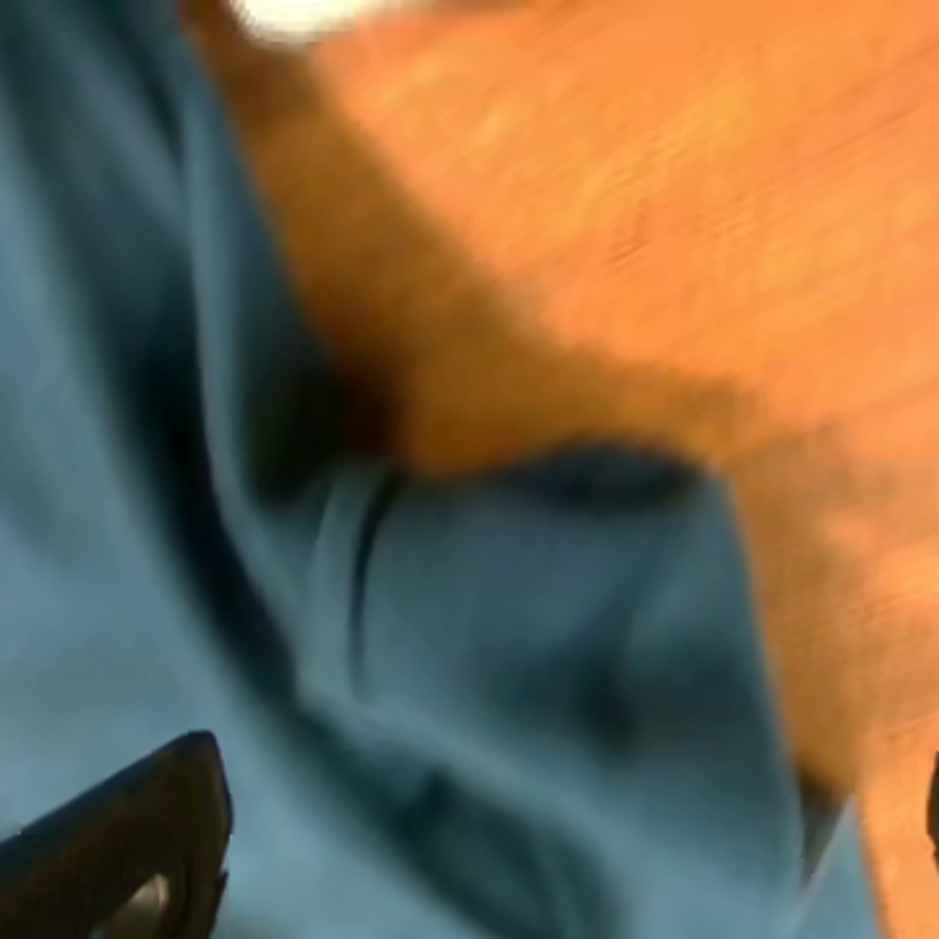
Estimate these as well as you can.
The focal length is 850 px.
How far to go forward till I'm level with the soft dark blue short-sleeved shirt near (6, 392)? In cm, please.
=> Roughly 9.6 cm
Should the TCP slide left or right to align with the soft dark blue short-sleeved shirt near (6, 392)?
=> Left
